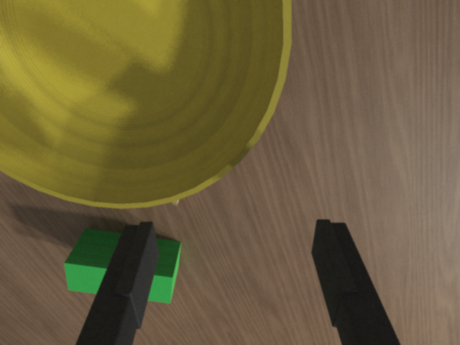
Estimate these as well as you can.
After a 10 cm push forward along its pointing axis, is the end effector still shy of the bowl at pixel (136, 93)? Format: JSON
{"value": false}

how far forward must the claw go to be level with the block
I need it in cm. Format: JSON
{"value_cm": 3.9}

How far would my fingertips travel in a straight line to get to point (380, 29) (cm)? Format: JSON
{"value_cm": 11.4}

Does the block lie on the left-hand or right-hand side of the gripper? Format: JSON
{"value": "left"}

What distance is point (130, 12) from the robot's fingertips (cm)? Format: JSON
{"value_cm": 10.8}

